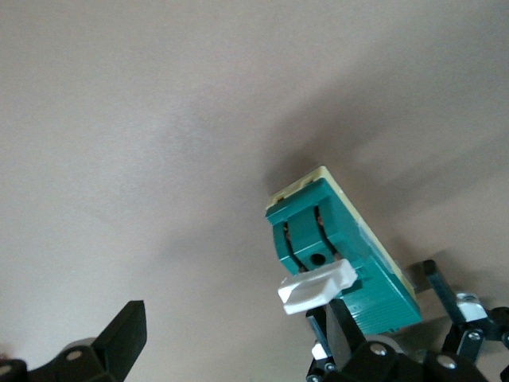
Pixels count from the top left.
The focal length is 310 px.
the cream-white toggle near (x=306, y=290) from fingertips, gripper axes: right 36 mm / up 12 mm / back 9 mm
